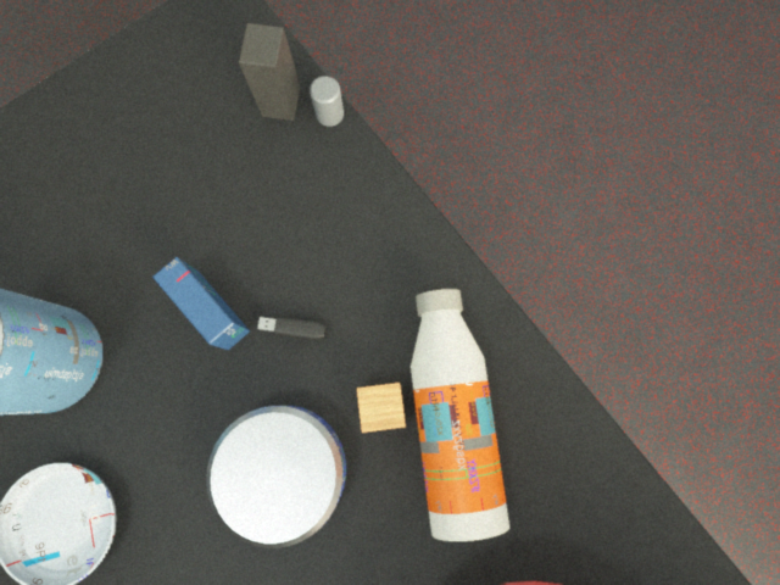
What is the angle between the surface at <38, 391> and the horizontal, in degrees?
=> ~90°
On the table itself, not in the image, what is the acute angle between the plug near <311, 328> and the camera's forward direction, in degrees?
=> ~83°
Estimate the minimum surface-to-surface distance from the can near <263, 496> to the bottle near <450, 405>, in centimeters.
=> ~5 centimeters
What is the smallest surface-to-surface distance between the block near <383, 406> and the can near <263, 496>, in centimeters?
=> ~2 centimeters
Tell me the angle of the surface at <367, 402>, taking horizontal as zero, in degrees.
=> ~0°
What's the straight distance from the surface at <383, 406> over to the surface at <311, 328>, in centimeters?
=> ~7 centimeters
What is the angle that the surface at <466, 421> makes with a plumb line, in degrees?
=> ~80°
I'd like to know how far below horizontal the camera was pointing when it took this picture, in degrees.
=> ~79°
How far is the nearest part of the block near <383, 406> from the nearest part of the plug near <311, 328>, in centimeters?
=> ~4 centimeters
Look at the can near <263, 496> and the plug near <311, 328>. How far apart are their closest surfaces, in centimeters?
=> ~5 centimeters
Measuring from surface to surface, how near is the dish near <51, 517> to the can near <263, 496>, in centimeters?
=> ~7 centimeters
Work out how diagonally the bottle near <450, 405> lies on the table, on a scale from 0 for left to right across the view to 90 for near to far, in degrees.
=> ~83°
